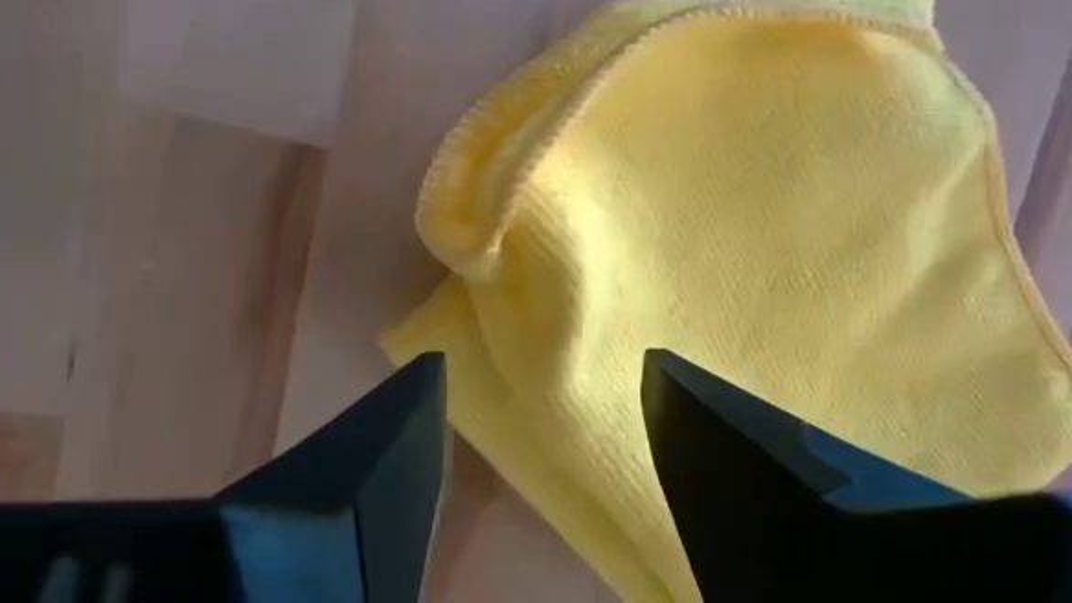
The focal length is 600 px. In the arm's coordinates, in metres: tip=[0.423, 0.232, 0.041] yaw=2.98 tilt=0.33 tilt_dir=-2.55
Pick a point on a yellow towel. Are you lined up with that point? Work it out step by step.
Yellow towel: pixel (714, 190)
Where the gripper would land: (499, 334)
Error right in the picture ≈ 0.061 m
Error up in the picture ≈ 0.033 m
Picture right, in the arm's axes = (cos(yaw), sin(yaw)) = (cos(2.98), sin(2.98)) = (-0.987, 0.161)
Picture up, in the arm's axes = (-sin(yaw), cos(yaw)) = (-0.161, -0.987)
Move = error right * picture right + error up * picture up = 0.061 * (-0.987, 0.161) + 0.033 * (-0.161, -0.987) = (-0.066, -0.023) m
Goal = tip + move = (0.423, 0.232) + (-0.066, -0.023) = (0.357, 0.209) m
Length of the move = sqrt((-0.066)^2 + (-0.023)^2) = 0.070 m
Lined up (within 0.02 m)? 0.070 >= 0.02, so no
